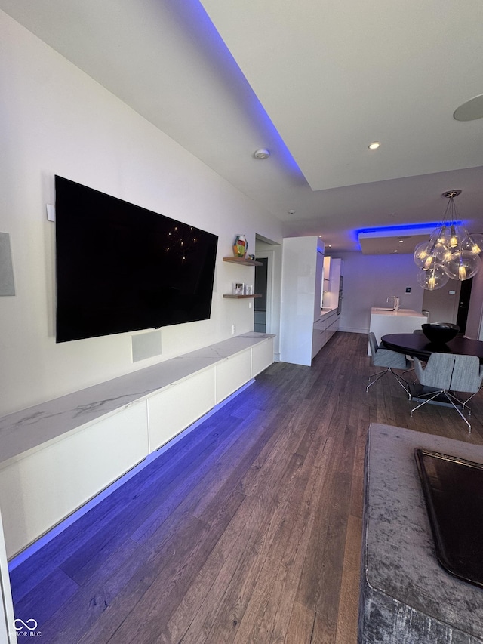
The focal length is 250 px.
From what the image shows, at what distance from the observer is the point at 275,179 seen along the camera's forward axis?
2939 mm

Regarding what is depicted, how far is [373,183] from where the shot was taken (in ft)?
9.73

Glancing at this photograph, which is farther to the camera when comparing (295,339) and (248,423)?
(295,339)

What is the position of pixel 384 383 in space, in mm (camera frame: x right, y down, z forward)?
(2284, 988, 4043)

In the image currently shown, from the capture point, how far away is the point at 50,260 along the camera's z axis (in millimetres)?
1479

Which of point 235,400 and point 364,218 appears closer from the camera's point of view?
point 235,400

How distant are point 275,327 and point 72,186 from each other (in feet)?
13.0

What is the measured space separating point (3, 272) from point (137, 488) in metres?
1.68

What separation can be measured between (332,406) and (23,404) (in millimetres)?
3048

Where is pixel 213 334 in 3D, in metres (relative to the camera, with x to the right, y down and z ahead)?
(-0.33, 0.15, 3.05)

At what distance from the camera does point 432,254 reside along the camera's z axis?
11.6 feet

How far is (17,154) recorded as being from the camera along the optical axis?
51.8 inches

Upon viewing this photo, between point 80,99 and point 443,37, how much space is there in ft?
6.39

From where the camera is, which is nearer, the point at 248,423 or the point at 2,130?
the point at 2,130

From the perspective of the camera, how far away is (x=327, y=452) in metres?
2.31

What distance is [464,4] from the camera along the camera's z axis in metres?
1.00

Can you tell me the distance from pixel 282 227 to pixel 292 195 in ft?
4.86

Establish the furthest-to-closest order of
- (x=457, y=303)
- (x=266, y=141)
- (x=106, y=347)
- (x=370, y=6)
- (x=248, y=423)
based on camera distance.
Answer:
1. (x=457, y=303)
2. (x=248, y=423)
3. (x=266, y=141)
4. (x=106, y=347)
5. (x=370, y=6)

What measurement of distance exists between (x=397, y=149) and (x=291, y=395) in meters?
2.87

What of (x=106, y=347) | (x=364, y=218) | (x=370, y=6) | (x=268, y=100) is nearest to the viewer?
(x=370, y=6)

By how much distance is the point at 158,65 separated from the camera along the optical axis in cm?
151

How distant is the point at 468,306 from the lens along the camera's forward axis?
7926 mm

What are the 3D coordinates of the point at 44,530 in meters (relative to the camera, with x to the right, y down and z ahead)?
(-0.93, 0.98, 1.19)
